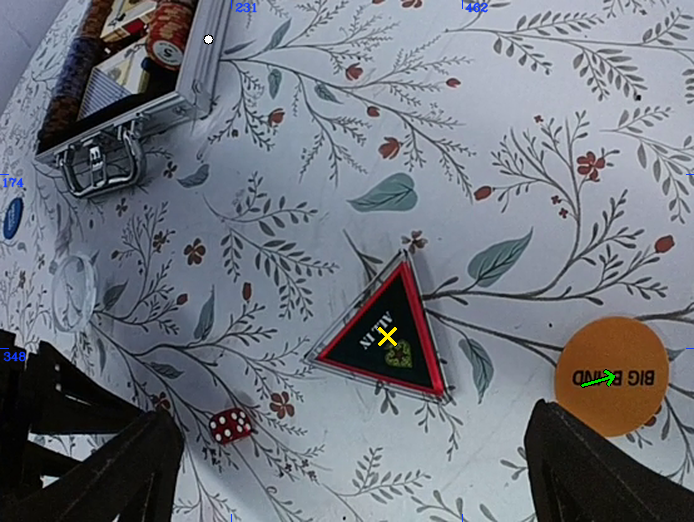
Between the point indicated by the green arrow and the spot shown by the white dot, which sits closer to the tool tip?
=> The point indicated by the green arrow.
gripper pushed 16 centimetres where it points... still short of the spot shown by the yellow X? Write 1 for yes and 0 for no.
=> 0
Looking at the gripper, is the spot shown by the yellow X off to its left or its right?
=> Right.
